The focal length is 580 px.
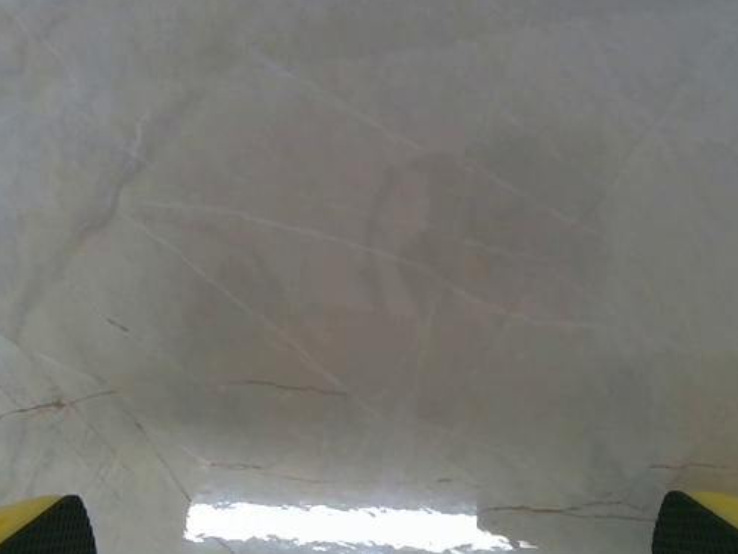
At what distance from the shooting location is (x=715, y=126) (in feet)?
0.281

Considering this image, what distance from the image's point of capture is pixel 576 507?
9.7 centimetres

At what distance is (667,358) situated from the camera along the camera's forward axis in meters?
0.091

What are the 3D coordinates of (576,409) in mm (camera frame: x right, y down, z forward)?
(34, 22, 95)

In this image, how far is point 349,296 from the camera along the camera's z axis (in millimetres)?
101

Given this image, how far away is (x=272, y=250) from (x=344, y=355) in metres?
0.023

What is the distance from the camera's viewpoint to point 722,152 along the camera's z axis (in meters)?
0.086

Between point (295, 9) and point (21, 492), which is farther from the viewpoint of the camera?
point (21, 492)

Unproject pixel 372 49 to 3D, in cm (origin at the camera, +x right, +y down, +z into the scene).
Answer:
(0.1, -3.7, 9.5)

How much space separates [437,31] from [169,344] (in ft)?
0.240

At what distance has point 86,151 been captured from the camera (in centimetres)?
10.9

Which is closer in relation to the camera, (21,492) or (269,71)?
(269,71)

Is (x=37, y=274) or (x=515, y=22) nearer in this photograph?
(x=515, y=22)

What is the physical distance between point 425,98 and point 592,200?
0.031 m

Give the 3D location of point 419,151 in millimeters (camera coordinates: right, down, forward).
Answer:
(8, -20, 95)

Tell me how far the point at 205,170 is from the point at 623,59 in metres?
0.070

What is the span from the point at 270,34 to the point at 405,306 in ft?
0.166

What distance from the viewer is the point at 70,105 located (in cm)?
10.8

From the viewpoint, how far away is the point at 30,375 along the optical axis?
0.118m

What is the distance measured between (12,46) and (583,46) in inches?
4.00

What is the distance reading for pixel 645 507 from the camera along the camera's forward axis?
3.70 inches
